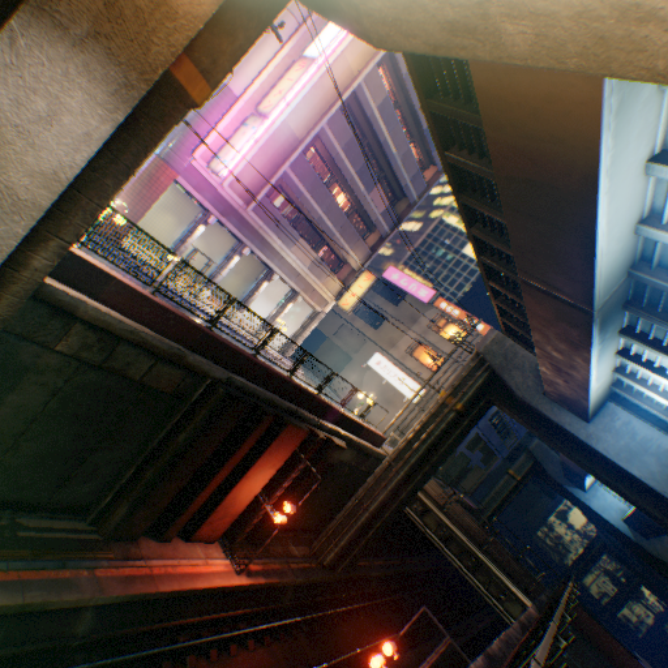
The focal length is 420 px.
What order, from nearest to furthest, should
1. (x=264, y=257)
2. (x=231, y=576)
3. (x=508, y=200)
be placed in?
(x=508, y=200)
(x=231, y=576)
(x=264, y=257)

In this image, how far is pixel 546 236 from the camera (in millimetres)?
8922

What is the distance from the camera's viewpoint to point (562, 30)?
13.7 ft

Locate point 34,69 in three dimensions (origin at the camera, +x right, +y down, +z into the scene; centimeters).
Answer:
(-377, -332, 525)

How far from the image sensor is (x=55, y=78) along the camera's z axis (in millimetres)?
5411

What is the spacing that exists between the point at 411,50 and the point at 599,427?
17.9 meters

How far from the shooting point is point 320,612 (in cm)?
1959

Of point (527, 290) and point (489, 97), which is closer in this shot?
point (489, 97)

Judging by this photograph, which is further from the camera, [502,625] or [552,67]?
[502,625]

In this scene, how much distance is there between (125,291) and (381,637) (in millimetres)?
22784

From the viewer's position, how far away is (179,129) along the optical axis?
19.4 meters

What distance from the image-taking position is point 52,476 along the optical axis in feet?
37.9

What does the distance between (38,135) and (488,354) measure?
2040 centimetres

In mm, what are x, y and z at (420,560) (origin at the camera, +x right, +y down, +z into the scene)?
(7378, 19344, 35437)

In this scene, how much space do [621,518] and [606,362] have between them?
3120 centimetres

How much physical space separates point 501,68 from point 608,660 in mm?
26324

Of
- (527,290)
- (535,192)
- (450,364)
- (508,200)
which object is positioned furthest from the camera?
(450,364)

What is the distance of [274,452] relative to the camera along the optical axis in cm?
1606

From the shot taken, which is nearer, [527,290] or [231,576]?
[527,290]

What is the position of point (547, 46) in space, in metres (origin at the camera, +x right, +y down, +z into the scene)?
(2.21, -2.98, 4.41)

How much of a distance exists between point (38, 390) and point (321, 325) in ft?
112

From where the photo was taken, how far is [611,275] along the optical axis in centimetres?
954

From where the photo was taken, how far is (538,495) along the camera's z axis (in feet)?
239
